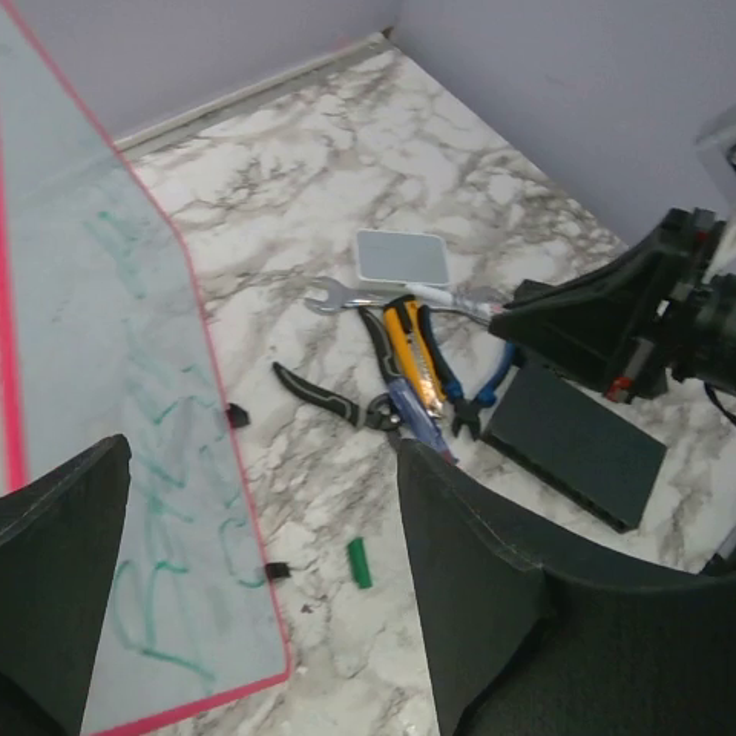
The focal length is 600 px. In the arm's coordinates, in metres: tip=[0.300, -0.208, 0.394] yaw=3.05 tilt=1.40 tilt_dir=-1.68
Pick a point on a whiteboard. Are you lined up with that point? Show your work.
Whiteboard: pixel (106, 353)
Spot straight below the gripper: (222, 606)
Offset right in the image ≈ -0.073 m
Offset up in the image ≈ 0.117 m
Image right, in the arm's axes = (cos(yaw), sin(yaw)) = (cos(3.05), sin(3.05)) = (-0.996, 0.091)
Image up, in the arm's axes = (-sin(yaw), cos(yaw)) = (-0.091, -0.996)
Move = offset right × image right + offset up × image up = -0.073 × (-0.996, 0.091) + 0.117 × (-0.091, -0.996) = (0.062, -0.123) m
Goal = tip + move = (0.300, -0.208) + (0.062, -0.123) = (0.362, -0.331) m
Distance to move = √(0.062² + (-0.123)²) = 0.138 m
Lined up (within 0.02 m)? 0.138 ≥ 0.02, so no
